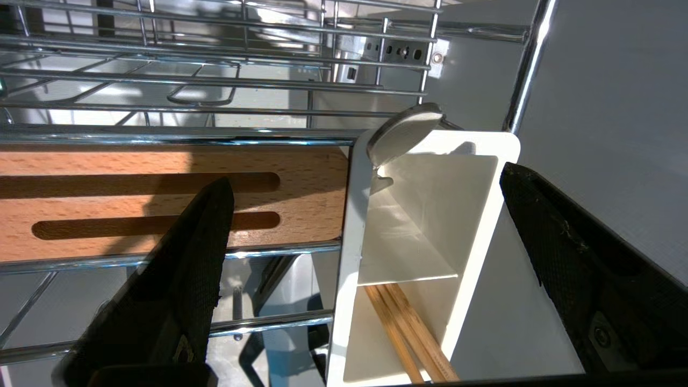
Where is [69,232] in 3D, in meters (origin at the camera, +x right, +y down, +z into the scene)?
(-0.106, 0.014, 0.135)

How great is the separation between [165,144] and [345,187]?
74 millimetres

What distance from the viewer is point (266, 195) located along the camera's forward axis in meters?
0.15

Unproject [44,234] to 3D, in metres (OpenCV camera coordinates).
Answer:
(-0.115, 0.014, 0.133)

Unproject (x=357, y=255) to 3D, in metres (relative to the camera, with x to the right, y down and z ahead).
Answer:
(0.007, 0.028, 0.171)

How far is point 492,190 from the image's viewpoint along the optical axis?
7.01 inches

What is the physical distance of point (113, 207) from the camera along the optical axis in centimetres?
13.2

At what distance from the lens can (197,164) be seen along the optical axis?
0.13 metres

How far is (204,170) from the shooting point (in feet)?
0.44

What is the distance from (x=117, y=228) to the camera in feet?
0.46

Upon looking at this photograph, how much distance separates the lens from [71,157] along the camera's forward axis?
0.398ft

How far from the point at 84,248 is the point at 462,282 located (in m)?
0.19

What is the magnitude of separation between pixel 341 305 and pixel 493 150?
0.11 m

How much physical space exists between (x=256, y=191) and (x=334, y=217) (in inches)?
1.48

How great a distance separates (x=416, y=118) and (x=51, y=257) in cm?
15.2

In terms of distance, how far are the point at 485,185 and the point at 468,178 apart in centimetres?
1.4

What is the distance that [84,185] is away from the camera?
12.7 cm

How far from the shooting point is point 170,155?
129 mm
